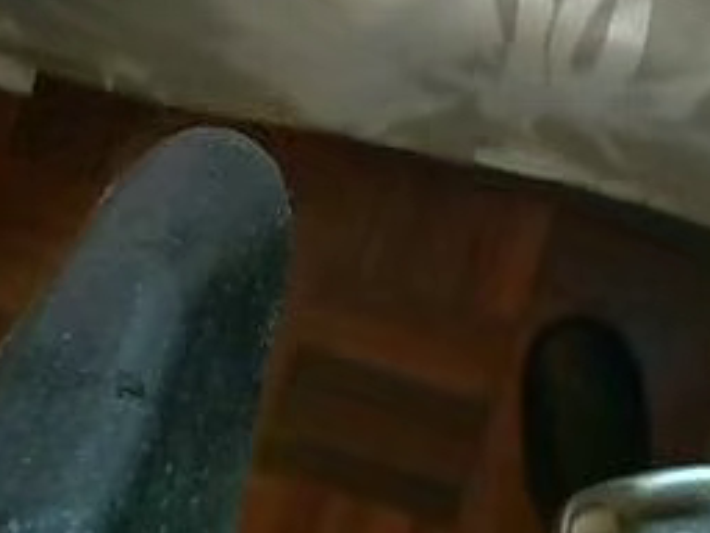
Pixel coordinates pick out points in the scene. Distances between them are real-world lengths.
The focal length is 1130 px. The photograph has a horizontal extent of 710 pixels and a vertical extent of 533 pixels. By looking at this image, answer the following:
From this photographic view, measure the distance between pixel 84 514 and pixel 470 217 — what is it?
0.625 metres

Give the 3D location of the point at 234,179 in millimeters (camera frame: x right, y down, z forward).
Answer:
(-10, -7, 93)

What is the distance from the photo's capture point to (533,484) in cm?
64.9

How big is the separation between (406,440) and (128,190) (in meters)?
0.608

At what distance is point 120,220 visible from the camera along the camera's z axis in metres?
0.084

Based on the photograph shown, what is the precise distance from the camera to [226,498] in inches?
3.36

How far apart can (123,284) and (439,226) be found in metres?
0.610

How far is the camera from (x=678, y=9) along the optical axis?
22.9cm

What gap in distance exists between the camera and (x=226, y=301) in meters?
0.081

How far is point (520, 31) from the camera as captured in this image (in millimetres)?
241

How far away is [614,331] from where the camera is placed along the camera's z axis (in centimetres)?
66.2

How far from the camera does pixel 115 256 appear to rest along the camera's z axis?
7.8cm

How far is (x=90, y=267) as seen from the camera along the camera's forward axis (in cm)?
7.7

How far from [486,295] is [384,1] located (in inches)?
17.45

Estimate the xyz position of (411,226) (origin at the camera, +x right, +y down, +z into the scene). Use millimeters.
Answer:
(35, -24, 681)

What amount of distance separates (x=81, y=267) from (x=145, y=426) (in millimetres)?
17

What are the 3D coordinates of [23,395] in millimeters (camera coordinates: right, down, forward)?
(-18, 7, 65)

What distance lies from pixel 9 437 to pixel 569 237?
62.4 cm
